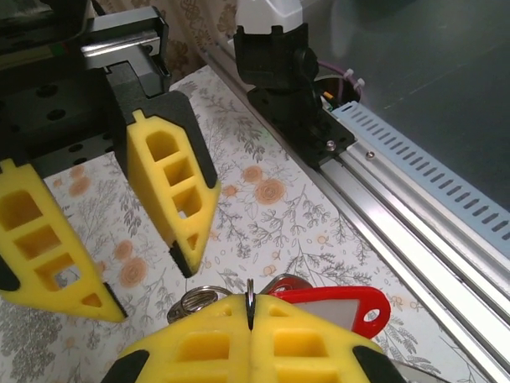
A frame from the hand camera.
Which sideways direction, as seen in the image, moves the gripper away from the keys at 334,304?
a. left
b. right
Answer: a.
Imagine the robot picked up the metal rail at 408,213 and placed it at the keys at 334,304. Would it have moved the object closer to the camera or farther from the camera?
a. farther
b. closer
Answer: b.
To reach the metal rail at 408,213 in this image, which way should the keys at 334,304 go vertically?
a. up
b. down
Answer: a.
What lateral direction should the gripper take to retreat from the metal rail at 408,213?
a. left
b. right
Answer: a.
